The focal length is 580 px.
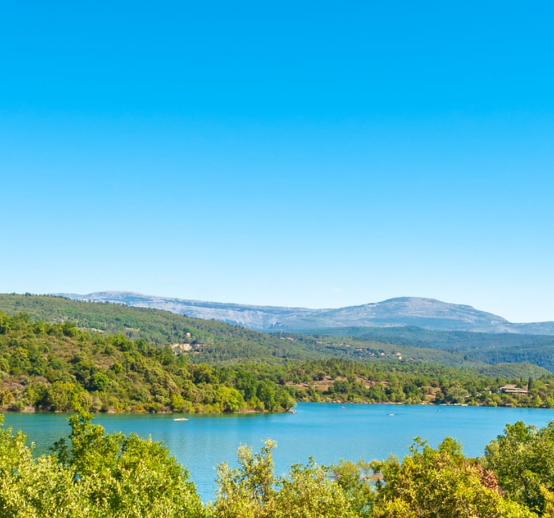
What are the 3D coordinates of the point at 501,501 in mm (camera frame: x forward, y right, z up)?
(14284, 5909, -6393)

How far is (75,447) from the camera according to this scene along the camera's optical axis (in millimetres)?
38991

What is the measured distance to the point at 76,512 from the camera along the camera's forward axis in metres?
15.9

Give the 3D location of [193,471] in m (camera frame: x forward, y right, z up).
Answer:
(61.29, -8.76, -22.81)

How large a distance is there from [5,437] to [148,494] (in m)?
26.8

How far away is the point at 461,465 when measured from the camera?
30686 millimetres

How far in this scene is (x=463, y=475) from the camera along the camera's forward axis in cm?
1730

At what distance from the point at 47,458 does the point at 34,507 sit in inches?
144

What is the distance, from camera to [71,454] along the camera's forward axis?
139 feet

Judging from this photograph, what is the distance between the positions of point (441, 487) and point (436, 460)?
11.7m

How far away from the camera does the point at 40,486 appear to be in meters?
18.0

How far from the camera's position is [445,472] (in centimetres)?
1549

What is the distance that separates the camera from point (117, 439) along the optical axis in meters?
43.2

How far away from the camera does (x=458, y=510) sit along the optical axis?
14.4 meters

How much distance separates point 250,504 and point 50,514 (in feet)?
18.6

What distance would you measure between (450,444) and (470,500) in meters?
28.9

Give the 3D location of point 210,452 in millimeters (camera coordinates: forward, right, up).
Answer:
(76317, -8668, -25931)

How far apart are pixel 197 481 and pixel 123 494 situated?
35663mm
